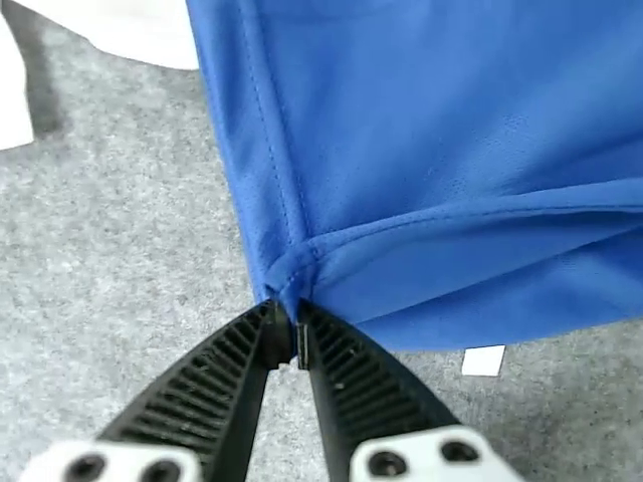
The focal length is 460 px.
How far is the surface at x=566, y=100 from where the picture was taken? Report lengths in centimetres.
14.1 centimetres
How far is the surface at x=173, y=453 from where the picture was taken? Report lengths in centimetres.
7.2 centimetres
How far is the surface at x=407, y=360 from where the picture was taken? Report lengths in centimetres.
17.7 centimetres
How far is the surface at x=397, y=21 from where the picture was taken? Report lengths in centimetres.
14.4 centimetres
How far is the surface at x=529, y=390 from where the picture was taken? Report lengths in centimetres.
17.4 centimetres
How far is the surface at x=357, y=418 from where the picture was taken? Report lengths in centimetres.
8.6 centimetres
